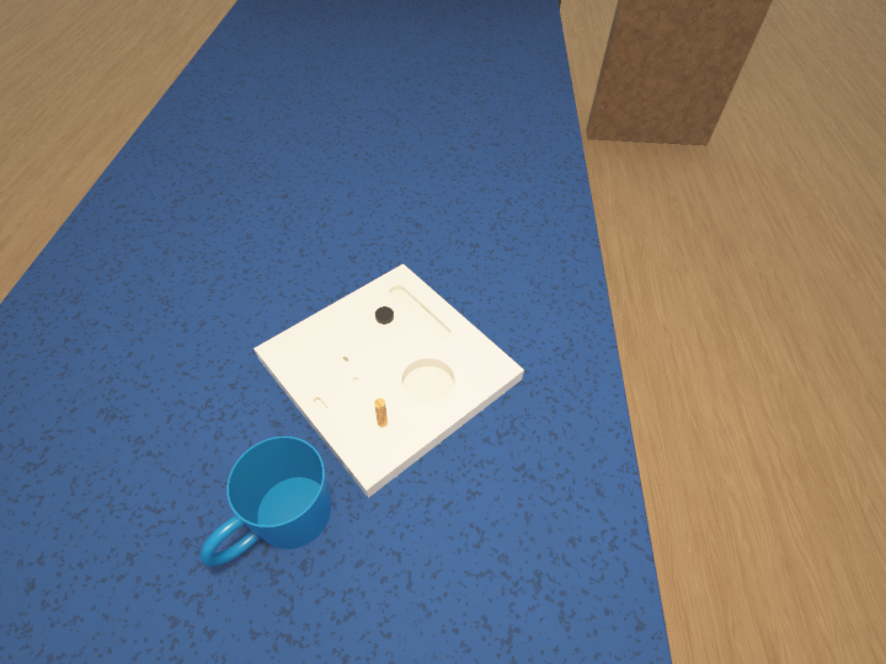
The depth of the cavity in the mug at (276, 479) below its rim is 2.7in.
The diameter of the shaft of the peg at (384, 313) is 0.8in.
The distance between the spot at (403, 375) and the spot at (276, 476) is 6.1in.
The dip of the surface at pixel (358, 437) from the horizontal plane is 0 deg.
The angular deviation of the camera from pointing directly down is 39 deg.
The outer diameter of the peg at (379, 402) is 0.4in.
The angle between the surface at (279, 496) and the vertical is 90 deg.
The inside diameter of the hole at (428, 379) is 2.1in.
